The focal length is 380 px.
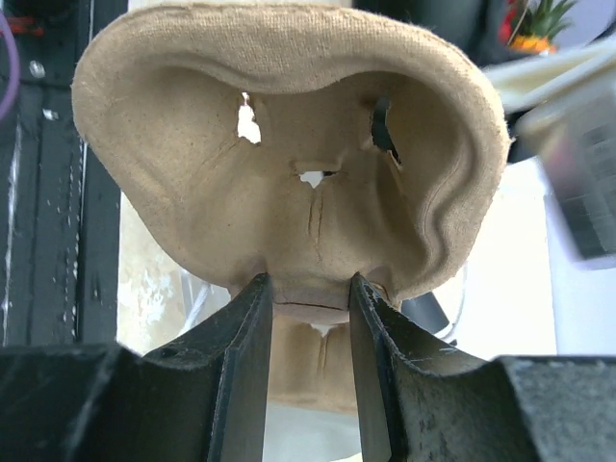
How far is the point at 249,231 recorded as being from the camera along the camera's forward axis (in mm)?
142

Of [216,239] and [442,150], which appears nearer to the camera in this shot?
[442,150]

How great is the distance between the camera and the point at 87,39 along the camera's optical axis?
0.452 m

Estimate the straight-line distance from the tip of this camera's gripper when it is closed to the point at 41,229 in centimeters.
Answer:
39.6

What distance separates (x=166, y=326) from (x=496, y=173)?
433mm

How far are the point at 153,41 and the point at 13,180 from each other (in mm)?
433

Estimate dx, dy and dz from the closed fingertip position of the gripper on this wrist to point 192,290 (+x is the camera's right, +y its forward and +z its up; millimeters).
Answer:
(-149, 313, -47)

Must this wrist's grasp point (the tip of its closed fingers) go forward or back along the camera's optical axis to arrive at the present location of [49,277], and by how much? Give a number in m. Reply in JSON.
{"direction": "forward", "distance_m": 0.258}

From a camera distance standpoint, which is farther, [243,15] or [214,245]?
[214,245]

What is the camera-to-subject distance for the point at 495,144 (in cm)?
9.3

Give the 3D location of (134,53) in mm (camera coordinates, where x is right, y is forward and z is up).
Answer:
(-41, 84, 41)

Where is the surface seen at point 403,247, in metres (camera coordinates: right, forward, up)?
(0.031, 0.134, -0.004)

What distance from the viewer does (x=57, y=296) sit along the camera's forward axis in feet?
1.340

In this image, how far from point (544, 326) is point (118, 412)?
0.774m

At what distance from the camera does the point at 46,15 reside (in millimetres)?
422

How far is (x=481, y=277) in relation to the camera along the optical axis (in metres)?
0.626

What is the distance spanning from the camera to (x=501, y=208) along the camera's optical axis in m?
0.659

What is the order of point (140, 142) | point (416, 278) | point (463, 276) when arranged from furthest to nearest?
point (463, 276) > point (416, 278) > point (140, 142)

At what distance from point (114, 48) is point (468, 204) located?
3.85 inches

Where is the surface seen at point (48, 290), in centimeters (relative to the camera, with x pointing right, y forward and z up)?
(-29.0, 40.6, -5.8)

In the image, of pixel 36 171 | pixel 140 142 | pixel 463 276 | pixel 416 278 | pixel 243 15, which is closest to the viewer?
pixel 243 15

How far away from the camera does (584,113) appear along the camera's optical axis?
0.319ft

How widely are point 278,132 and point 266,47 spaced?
0.164 feet

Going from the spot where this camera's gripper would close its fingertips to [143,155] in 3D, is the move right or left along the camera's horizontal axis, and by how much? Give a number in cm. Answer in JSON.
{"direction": "left", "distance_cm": 4.7}

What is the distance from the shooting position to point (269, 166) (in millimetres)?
141

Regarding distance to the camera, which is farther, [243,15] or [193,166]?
[193,166]

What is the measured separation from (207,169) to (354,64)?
2.39 inches
